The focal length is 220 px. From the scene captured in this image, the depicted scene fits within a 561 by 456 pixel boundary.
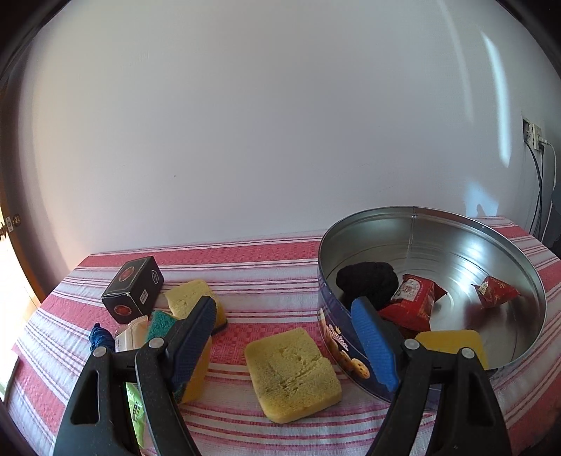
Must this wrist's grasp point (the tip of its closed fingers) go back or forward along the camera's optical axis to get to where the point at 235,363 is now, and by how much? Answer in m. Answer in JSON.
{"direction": "forward", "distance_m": 0.038}

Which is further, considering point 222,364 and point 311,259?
point 311,259

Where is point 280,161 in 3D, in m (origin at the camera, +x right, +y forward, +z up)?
(-0.003, 0.334, 0.130)

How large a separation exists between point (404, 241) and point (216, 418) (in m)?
0.329

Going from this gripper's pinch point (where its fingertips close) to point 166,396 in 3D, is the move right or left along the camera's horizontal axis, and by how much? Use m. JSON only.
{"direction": "left", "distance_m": 0.034}

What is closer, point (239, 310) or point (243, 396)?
point (243, 396)

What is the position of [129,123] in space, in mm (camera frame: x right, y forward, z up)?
(-291, 287, 224)

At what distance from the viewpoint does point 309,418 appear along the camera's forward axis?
117 millimetres

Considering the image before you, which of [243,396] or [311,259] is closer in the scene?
[243,396]

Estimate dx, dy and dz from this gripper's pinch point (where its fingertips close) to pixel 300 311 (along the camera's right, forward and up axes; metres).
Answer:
(0.020, 0.091, -0.040)

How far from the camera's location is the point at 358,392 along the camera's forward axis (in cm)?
13.1

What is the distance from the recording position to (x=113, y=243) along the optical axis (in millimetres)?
410

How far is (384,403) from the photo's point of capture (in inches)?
4.53

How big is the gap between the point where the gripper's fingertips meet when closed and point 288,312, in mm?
101

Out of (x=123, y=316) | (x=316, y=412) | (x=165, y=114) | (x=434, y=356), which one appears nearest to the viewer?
(x=434, y=356)

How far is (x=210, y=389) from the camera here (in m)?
0.144

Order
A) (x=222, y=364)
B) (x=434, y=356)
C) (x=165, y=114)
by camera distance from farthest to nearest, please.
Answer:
(x=165, y=114), (x=222, y=364), (x=434, y=356)

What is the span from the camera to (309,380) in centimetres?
12.1

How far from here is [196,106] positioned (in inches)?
11.23

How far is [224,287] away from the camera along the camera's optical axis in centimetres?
27.1

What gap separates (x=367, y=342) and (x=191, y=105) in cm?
38.9

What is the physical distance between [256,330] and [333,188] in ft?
0.858

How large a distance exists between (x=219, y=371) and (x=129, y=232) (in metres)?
0.398

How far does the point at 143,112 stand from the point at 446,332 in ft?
1.689

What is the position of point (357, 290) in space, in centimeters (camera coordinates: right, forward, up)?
(7.4, 19.8, -4.8)

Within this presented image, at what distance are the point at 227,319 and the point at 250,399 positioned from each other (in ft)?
0.328

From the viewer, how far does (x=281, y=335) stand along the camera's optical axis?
0.522 ft
